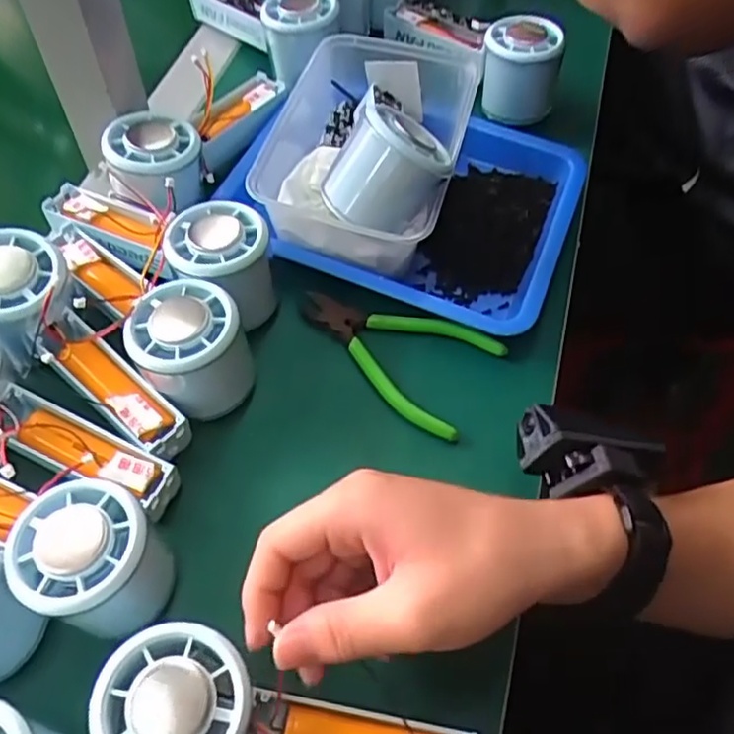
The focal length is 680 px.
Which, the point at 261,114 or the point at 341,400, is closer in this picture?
the point at 341,400

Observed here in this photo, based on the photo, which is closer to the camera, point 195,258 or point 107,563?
point 107,563

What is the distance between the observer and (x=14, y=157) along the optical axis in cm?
98.9

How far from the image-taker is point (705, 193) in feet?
2.098

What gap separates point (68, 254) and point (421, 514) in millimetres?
273

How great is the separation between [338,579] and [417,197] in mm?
210

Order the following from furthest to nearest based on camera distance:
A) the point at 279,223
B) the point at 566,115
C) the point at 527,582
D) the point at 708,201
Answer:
the point at 708,201 > the point at 566,115 > the point at 279,223 > the point at 527,582

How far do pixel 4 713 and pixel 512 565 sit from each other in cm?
19.9

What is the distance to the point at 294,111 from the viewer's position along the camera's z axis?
1.515 feet

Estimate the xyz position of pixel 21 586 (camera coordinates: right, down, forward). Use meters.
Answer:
(-0.140, 0.089, 0.274)

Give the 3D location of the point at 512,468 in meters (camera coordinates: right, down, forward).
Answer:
(0.082, 0.057, 0.383)

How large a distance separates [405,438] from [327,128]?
0.242 meters

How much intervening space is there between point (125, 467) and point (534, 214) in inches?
12.03

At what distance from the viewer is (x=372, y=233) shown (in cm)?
37.8

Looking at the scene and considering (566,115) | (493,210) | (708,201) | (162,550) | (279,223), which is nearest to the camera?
(162,550)

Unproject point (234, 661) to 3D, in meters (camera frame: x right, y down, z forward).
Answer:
(-0.052, 0.115, 0.263)

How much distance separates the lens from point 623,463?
0.325 meters

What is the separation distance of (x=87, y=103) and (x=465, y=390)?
298mm

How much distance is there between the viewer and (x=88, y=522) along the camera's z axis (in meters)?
0.288

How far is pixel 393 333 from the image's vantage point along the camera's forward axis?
0.420 meters

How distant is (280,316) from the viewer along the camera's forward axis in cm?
41.8

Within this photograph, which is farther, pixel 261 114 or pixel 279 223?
pixel 261 114

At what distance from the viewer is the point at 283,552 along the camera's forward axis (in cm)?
27.3
